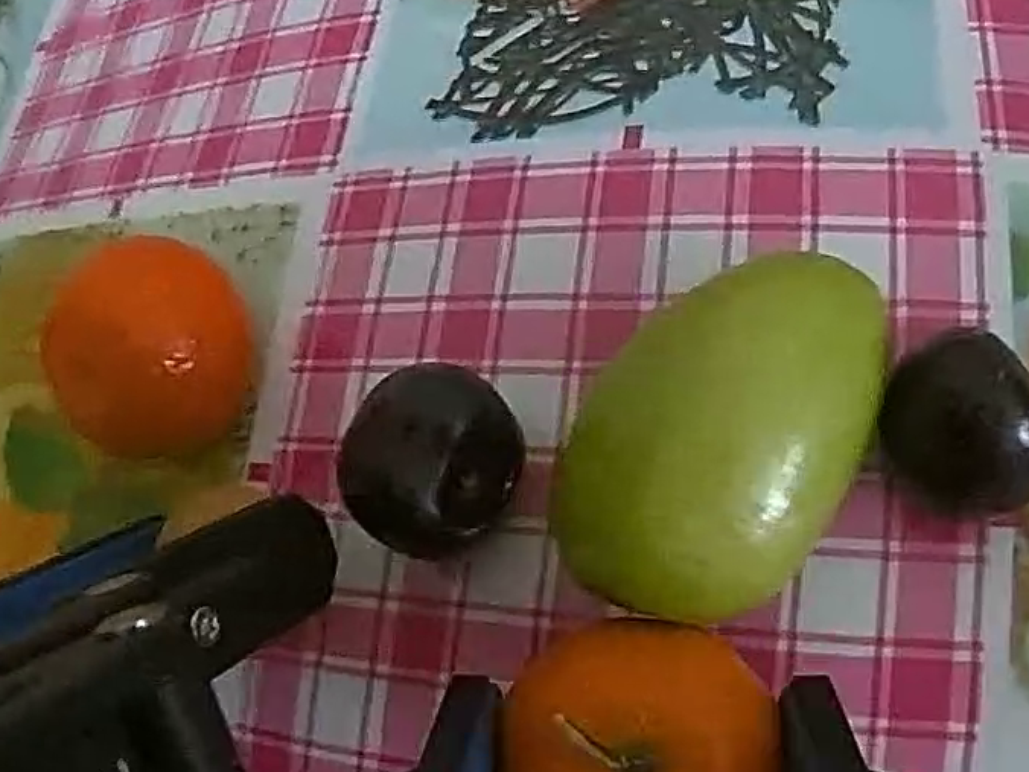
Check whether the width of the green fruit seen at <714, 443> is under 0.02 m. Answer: No
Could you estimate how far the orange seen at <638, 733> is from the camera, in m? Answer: The depth is 0.11 m.
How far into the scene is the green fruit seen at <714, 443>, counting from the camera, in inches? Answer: Maybe 4 in.
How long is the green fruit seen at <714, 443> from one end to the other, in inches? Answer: 2 in, roughly.
